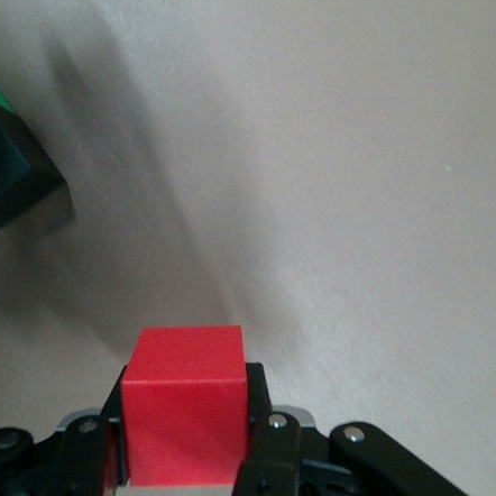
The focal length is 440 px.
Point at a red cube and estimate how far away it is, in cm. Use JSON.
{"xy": [185, 400], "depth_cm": 11.7}
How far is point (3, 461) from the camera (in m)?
0.101
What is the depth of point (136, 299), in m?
0.184
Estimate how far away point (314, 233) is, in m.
0.186
